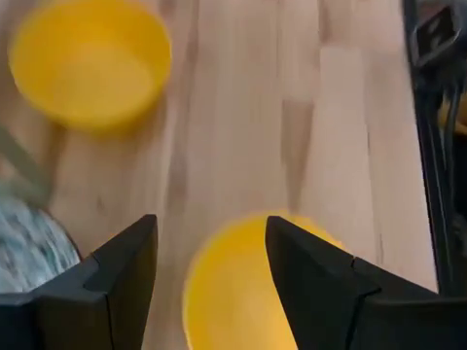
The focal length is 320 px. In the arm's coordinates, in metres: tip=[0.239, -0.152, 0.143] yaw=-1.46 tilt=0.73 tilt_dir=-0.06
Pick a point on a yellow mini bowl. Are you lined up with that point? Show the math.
Yellow mini bowl: pixel (89, 52)
Going straight down, the gripper lands at: (173, 269)
Offset right in the image: about -0.081 m
Offset up in the image: about 0.186 m
Image right, in the arm's axes = (cos(yaw), sin(yaw)) = (cos(-1.46), sin(-1.46)) = (0.111, -0.994)
Image up, in the arm's axes = (-sin(yaw), cos(yaw)) = (0.994, 0.111)
Move = offset right * image right + offset up * image up = -0.081 * (0.111, -0.994) + 0.186 * (0.994, 0.111) = (0.176, 0.101) m
New position = tip + move = (0.239, -0.152) + (0.176, 0.101) = (0.415, -0.051) m
Distance to move = sqrt(0.176^2 + 0.101^2) = 0.203 m
Lined up (within 0.02 m)? 0.203 >= 0.02, so no
